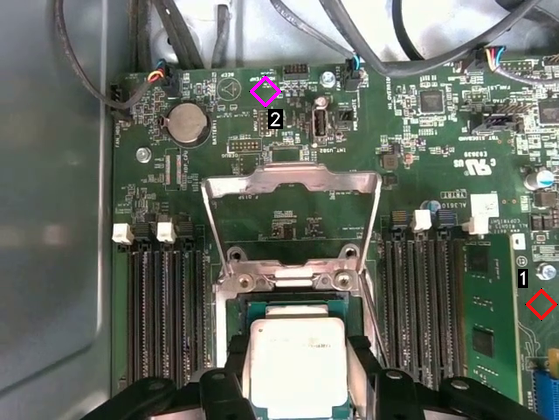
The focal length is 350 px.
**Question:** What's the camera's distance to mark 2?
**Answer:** 0.176 m

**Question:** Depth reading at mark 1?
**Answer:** 0.163 m

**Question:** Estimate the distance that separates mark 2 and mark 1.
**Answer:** 0.169 m

